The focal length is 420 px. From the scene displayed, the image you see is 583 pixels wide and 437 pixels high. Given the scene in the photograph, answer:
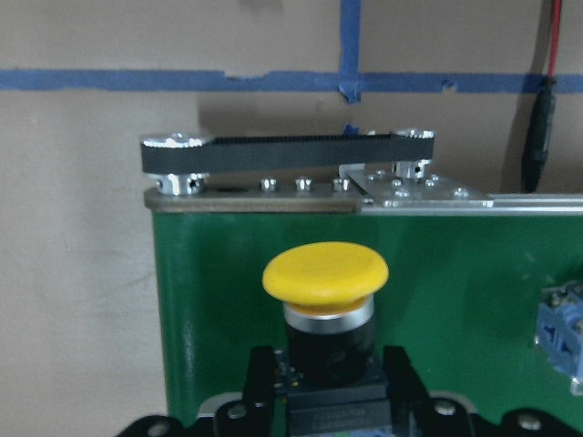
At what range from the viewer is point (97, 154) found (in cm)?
21.5

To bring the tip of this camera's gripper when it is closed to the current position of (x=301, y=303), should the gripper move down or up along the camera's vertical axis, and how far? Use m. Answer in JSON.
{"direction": "up", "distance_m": 0.032}

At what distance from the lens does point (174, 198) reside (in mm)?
154

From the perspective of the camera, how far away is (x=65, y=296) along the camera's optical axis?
0.779 feet

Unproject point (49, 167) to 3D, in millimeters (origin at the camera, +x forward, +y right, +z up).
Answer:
(215, -125, 27)

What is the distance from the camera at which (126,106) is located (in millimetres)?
210

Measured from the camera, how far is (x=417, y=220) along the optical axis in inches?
6.37

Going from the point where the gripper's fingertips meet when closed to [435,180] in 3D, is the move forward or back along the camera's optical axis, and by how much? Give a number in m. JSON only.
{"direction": "forward", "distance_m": 0.038}

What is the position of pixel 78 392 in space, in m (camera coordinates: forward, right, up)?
(0.257, -0.131, -0.106)

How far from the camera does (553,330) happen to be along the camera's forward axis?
17.8 centimetres

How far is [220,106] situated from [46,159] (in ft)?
0.30

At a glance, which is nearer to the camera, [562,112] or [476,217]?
[476,217]

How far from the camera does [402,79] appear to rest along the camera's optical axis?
0.711 feet

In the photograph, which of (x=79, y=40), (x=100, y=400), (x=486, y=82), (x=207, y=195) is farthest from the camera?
(x=100, y=400)

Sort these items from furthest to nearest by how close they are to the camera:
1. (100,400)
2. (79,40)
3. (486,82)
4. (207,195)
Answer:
(100,400) > (486,82) > (79,40) > (207,195)

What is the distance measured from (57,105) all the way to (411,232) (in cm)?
17.8

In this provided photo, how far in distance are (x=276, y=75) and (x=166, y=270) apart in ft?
0.37

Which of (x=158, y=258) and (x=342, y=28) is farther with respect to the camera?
(x=342, y=28)

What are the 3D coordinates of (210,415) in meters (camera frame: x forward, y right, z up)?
(0.119, -0.023, -0.055)

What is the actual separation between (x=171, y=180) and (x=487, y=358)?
0.498 ft

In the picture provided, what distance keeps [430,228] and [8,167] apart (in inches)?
8.12

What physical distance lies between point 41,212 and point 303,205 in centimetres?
15.1

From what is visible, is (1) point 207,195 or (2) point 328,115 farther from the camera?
(2) point 328,115

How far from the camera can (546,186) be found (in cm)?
24.1

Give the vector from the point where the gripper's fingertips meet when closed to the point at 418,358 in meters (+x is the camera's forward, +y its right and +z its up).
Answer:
(0.019, 0.041, -0.001)

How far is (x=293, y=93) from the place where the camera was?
214 mm

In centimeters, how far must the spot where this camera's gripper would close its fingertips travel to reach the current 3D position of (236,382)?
4.1
